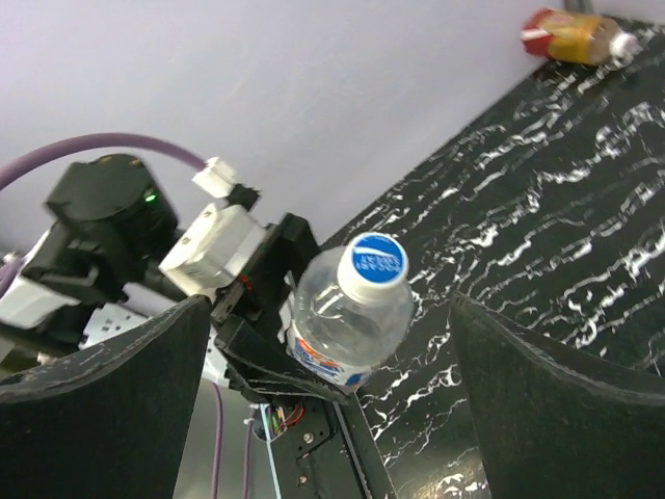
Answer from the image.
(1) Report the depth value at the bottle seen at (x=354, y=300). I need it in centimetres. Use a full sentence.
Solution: The bottle seen at (x=354, y=300) is at a depth of 19.9 cm.
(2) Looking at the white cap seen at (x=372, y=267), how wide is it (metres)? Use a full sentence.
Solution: A grasp on the white cap seen at (x=372, y=267) requires a jaw opening of about 0.029 m.
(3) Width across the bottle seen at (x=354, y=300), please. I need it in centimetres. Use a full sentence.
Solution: A grasp on the bottle seen at (x=354, y=300) requires a jaw opening of about 6.6 cm.
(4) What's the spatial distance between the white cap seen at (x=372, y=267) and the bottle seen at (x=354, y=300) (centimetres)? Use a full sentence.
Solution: Measured in 3D, the distance from the white cap seen at (x=372, y=267) to the bottle seen at (x=354, y=300) is 2.2 cm.
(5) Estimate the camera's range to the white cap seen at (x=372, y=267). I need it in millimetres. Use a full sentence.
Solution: Along the camera's viewing axis, the white cap seen at (x=372, y=267) is 186 mm out.
